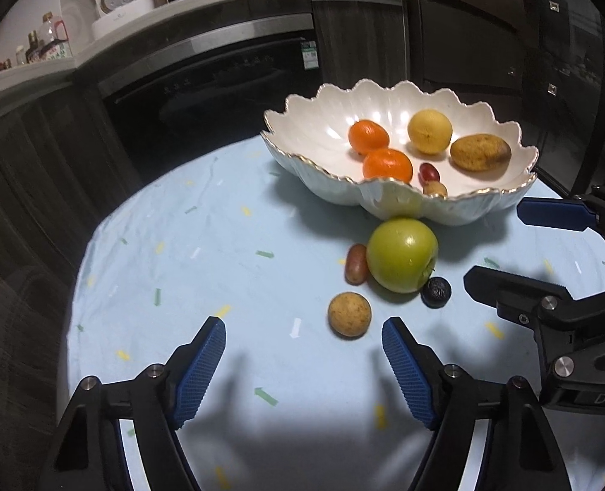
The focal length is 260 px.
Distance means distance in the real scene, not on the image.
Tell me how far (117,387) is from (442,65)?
986 millimetres

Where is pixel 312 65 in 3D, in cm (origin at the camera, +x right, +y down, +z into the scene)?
(2.7, -50.9, 58.6)

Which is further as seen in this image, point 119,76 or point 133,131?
point 133,131

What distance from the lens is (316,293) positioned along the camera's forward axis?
174 millimetres

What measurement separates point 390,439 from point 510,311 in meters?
0.091

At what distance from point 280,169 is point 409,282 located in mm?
205

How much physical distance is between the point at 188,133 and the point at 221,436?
2.290 ft

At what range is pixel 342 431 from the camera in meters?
0.110

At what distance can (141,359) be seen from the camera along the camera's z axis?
0.484ft

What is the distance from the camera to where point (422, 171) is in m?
0.221

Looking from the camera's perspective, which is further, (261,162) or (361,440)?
(261,162)

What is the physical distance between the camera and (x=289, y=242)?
0.210 metres

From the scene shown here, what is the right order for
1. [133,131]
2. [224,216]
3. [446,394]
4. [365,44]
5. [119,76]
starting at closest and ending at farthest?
[446,394]
[224,216]
[119,76]
[133,131]
[365,44]

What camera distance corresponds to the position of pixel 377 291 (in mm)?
168

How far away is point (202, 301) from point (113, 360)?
96 millimetres

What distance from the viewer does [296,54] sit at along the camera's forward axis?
21.63 inches

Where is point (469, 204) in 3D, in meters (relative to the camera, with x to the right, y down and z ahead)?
(0.102, -0.026, 0.131)

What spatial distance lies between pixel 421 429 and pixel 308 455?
0.210ft

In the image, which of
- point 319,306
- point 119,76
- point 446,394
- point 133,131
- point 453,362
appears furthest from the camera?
point 133,131

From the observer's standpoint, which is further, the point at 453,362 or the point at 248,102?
the point at 248,102

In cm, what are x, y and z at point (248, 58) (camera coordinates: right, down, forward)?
(-14.0, -48.7, 51.8)

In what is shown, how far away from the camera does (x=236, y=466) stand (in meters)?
0.098

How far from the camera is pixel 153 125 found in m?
0.539
